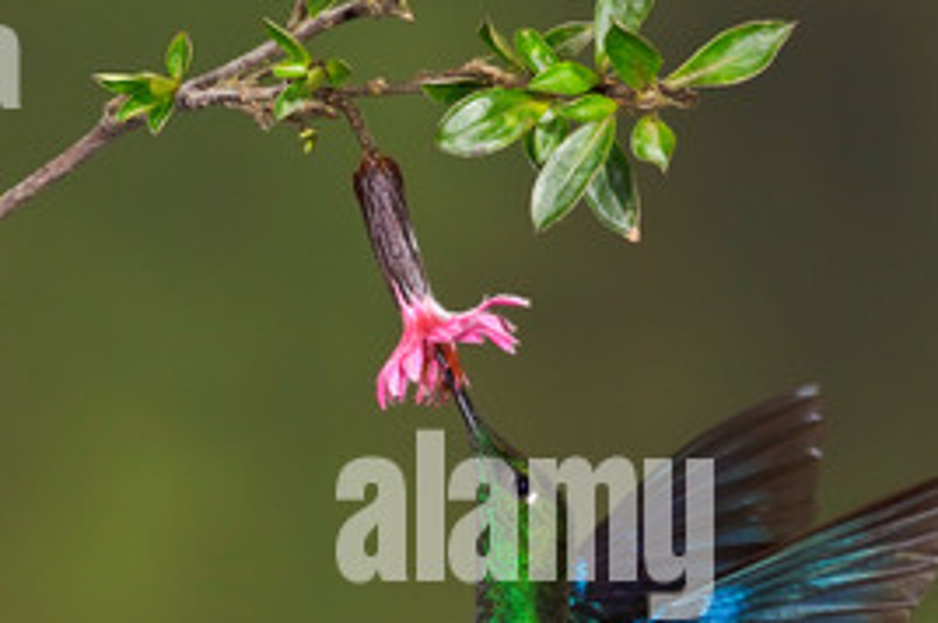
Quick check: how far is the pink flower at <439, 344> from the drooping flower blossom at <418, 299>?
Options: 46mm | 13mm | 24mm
13mm

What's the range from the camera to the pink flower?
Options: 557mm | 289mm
557mm

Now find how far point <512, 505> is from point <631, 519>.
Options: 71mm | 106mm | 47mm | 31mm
47mm

